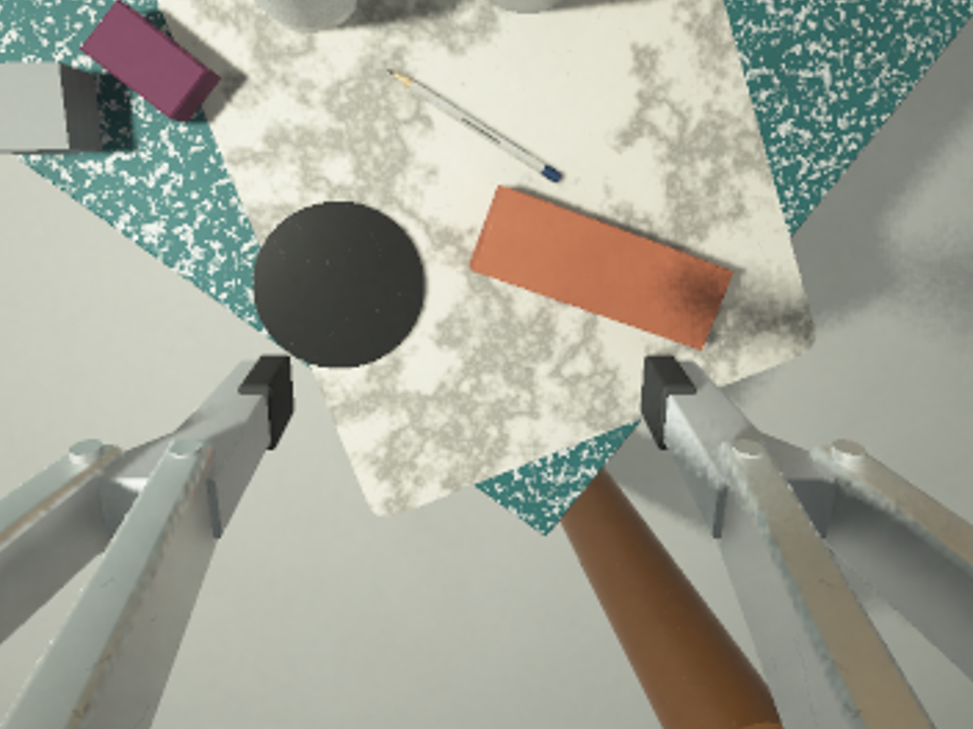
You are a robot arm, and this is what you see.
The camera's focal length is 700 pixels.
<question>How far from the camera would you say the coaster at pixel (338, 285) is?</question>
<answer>roughly 42.1 cm</answer>
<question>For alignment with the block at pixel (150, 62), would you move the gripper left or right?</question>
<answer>left</answer>
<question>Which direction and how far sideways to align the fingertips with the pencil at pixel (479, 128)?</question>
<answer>right by 0.7 cm</answer>
